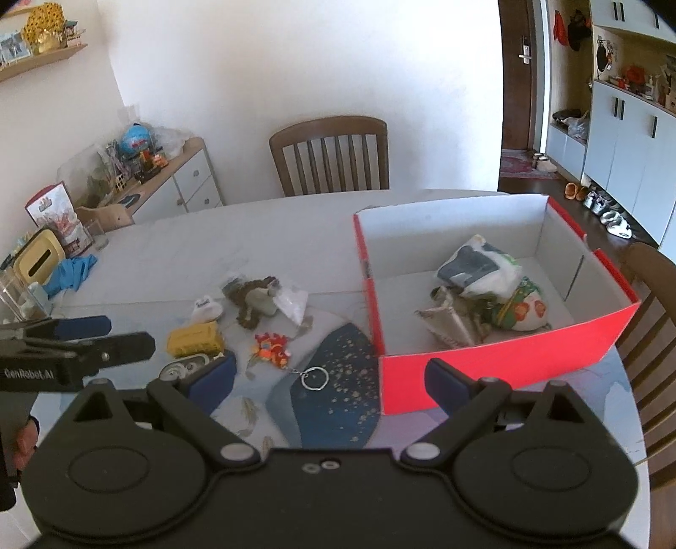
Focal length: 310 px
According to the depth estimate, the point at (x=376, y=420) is 291 mm from the camera.
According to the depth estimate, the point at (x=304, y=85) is 1038 mm from the camera.
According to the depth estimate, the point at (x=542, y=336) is 206 mm from the camera.
